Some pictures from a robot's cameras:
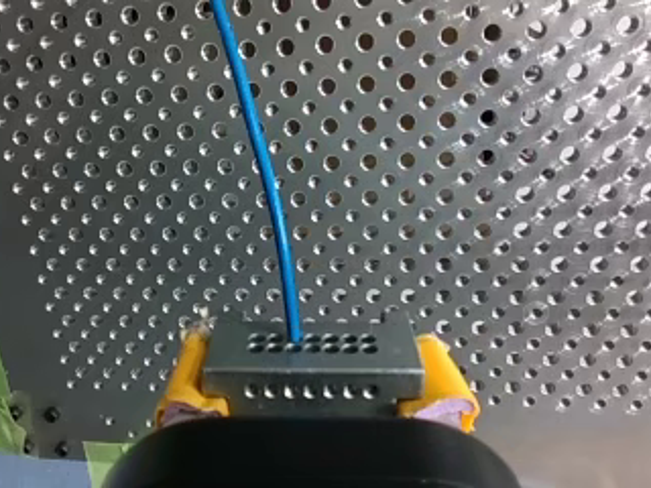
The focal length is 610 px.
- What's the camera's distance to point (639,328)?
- Around 0.344 metres.
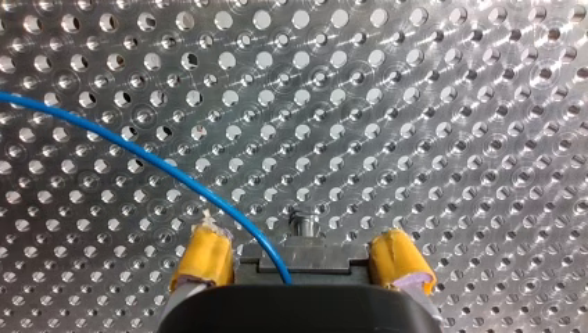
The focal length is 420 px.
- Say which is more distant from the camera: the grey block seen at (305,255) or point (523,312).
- Point (523,312).
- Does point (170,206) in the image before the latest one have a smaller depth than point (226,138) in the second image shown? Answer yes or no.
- No.
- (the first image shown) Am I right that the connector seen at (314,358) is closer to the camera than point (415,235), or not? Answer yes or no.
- Yes.
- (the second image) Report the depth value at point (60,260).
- Around 0.278 metres.
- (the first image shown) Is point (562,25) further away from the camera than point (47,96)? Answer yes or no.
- No.
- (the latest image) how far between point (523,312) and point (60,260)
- Around 0.315 metres.
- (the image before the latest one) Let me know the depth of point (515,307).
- Around 0.350 metres.
